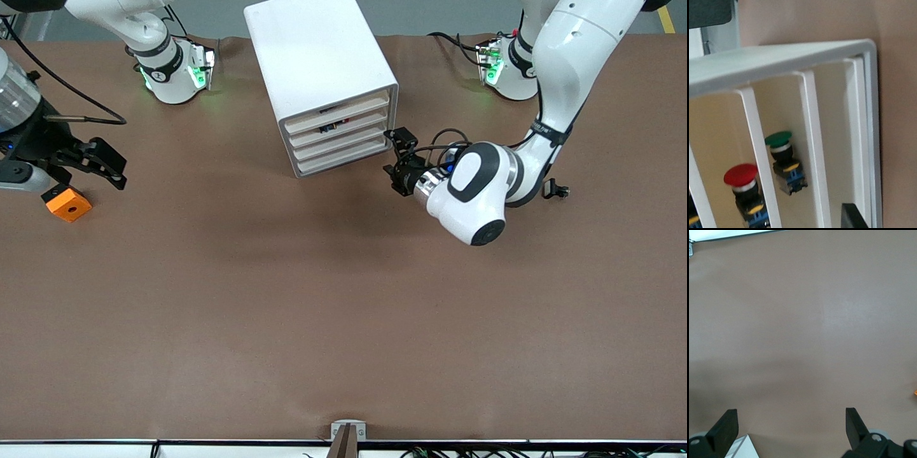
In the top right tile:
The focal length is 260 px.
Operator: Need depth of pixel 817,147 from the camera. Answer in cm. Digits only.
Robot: 29.2
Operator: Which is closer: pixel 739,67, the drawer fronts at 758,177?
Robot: pixel 739,67
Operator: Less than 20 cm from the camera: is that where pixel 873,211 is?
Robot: nope
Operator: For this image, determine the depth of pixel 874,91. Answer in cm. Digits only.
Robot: 31.1
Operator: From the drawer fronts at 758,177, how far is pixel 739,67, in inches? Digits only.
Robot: 4.8
